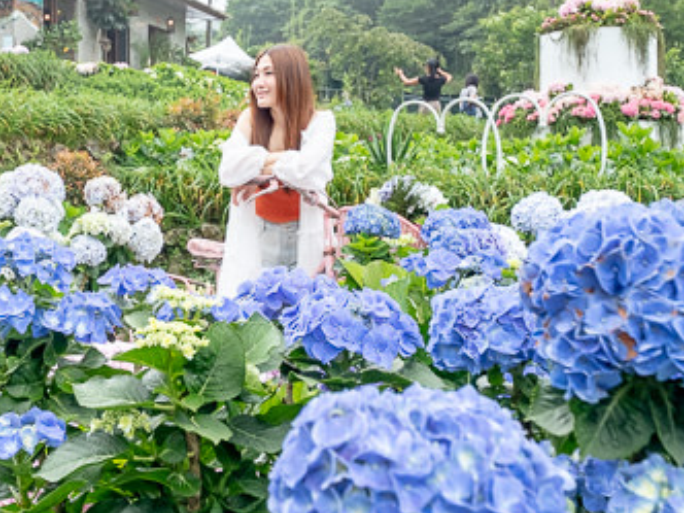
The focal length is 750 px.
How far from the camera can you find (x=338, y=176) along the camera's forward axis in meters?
5.57

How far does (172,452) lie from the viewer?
48.4 inches

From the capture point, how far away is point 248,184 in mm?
2980

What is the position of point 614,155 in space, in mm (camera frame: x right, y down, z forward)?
(1860, -730, 5299)

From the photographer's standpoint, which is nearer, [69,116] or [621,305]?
[621,305]

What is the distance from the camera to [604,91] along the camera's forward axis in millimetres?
6974

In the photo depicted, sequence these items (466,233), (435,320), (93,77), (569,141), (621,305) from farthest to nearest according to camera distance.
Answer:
(93,77)
(569,141)
(466,233)
(435,320)
(621,305)

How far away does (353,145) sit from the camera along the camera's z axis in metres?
6.82

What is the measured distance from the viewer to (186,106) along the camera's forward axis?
848 centimetres

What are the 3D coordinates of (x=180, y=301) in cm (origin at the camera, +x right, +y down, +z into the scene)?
(-30, 8, 135)

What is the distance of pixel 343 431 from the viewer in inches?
27.1

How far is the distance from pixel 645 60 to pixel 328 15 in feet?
98.7

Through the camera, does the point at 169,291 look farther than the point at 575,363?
Yes

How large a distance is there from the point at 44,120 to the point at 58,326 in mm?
5690

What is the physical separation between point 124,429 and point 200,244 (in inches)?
86.2

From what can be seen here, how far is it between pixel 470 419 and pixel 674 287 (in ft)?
0.88

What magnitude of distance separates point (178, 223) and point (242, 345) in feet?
15.3

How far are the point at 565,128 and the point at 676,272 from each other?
262 inches

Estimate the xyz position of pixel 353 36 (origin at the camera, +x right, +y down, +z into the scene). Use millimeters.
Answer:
(431, -9586, 31309)

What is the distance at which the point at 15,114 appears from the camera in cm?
628

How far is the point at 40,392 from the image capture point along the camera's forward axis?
1.49 metres

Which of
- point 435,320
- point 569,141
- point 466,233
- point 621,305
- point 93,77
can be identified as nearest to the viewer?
point 621,305

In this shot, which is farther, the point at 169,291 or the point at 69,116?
the point at 69,116
